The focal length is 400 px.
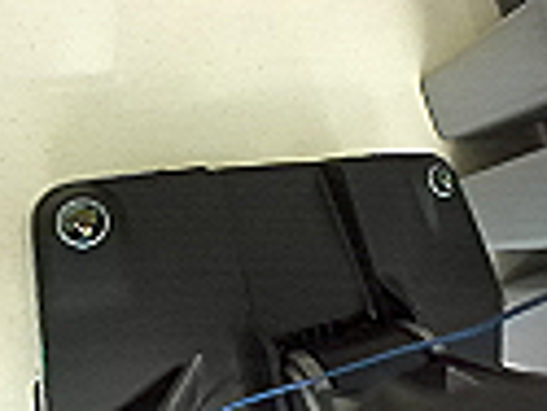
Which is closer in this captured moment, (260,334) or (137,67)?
(260,334)

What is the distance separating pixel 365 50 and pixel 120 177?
0.823 m

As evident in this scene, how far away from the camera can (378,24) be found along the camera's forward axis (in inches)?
43.43

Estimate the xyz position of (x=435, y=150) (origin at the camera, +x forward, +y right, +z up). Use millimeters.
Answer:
(1099, 436, 148)

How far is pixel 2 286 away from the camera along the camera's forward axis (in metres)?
0.625

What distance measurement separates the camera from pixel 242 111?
0.879 m

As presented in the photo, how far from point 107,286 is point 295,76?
0.699 meters

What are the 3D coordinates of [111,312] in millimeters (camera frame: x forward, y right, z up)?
(426, -177, -117)

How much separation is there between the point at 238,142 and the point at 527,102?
0.654 metres

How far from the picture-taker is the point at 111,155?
2.424ft

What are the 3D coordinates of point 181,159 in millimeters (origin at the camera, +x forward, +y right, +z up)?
(797, -187, 93)

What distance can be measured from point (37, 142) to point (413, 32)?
1.015 m

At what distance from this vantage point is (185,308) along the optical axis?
450mm

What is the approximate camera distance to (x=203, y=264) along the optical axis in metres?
0.472

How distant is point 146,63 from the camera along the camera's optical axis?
31.85 inches

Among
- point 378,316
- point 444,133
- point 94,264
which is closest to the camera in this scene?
point 94,264

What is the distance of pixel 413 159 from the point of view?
655 mm

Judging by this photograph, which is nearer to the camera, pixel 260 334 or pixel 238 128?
pixel 260 334

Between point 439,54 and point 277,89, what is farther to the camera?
point 439,54

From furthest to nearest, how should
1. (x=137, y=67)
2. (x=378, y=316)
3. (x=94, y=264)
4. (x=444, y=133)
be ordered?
(x=444, y=133), (x=137, y=67), (x=378, y=316), (x=94, y=264)

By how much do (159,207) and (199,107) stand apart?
0.421 m

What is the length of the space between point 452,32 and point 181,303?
1.184 m

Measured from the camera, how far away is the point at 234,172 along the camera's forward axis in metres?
0.572
